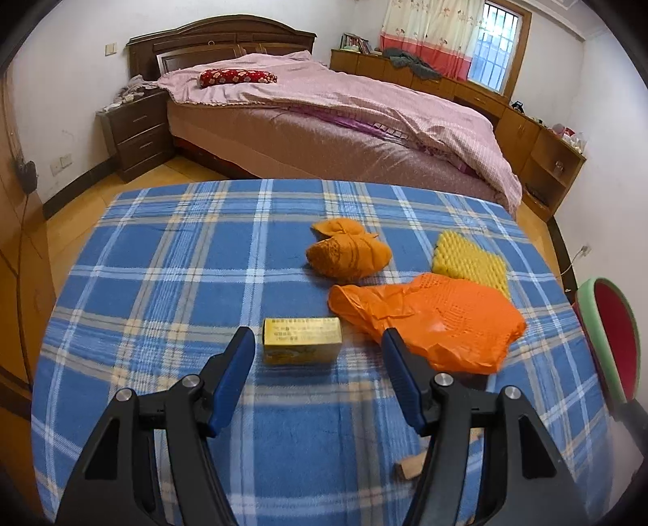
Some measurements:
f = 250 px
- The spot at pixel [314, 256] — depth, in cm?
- 17.5 cm
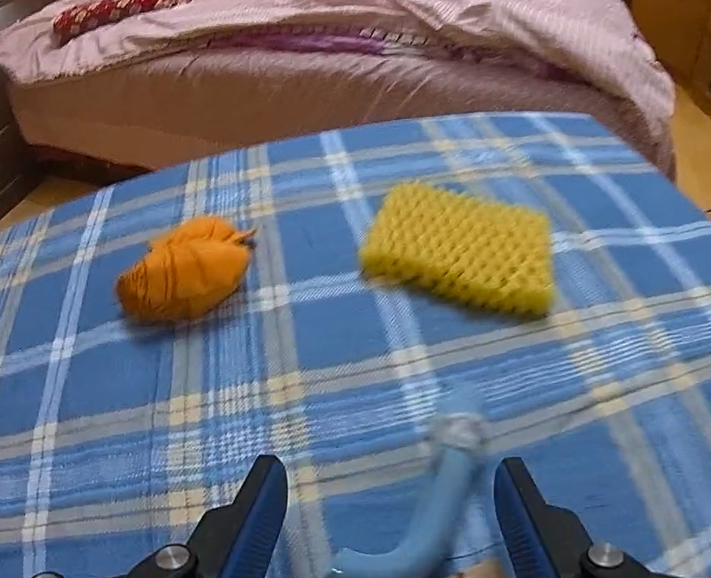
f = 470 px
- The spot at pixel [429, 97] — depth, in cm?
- 71.1 cm
